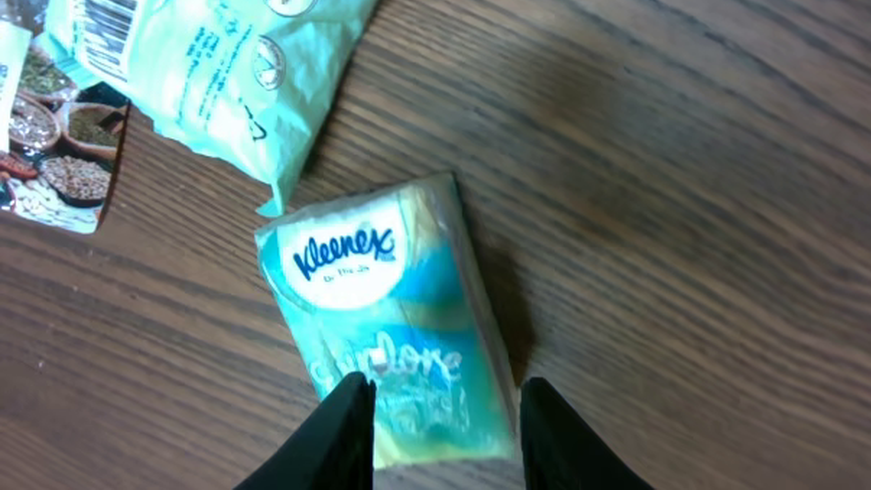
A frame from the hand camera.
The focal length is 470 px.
> If I'm the end effector, what's the offset to the small white-and-teal tissue pack near [367, 259] from my fingertips? Use a full sentence.
Seen from the gripper's frame, the fingertips reach the small white-and-teal tissue pack near [367, 259] by moving 0.9 inches to the left, 0.7 inches up and 1.1 inches forward.
> How far past the fingertips, in the pointing direction, is the glossy teal packet near [220, 44]? Use a full sentence.
To be level with the glossy teal packet near [220, 44], the gripper must still advance 1.9 inches.
> Identify whether the glossy teal packet near [220, 44] is left or right of the gripper in the image. Use a full sentence.
To bring the tool in line with the glossy teal packet near [220, 44], nudge it left.
